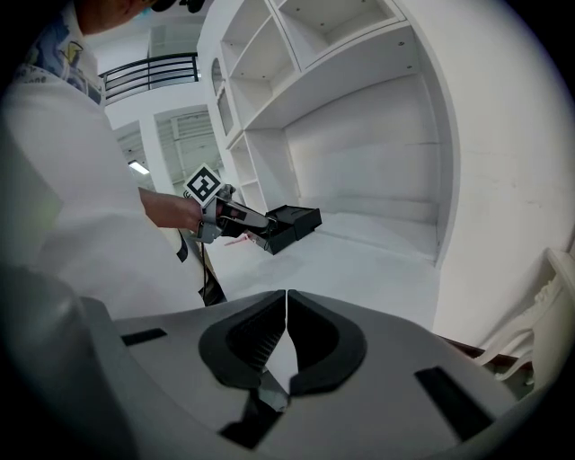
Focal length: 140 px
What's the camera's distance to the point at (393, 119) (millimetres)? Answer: Looking through the camera, the point at (393, 119) is about 310mm away.
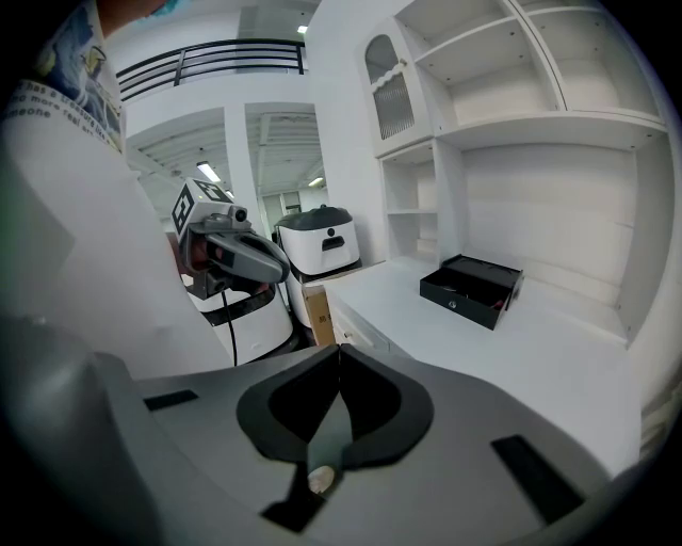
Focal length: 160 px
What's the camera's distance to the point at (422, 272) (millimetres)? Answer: Looking through the camera, the point at (422, 272) is about 620mm away.
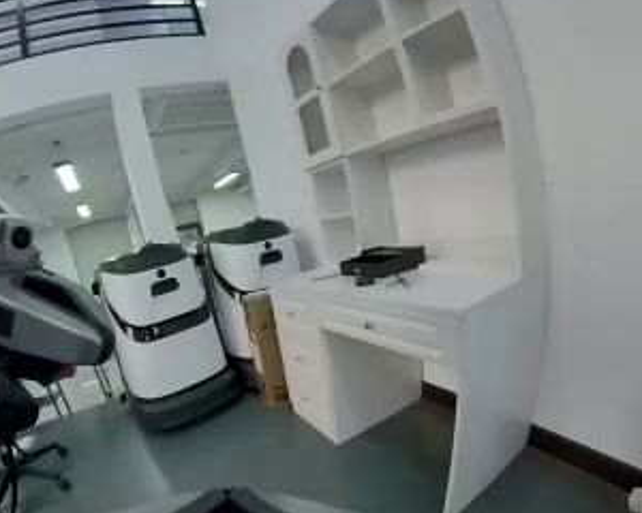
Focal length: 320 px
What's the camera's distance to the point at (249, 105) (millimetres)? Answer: Looking through the camera, the point at (249, 105) is about 2573mm away.
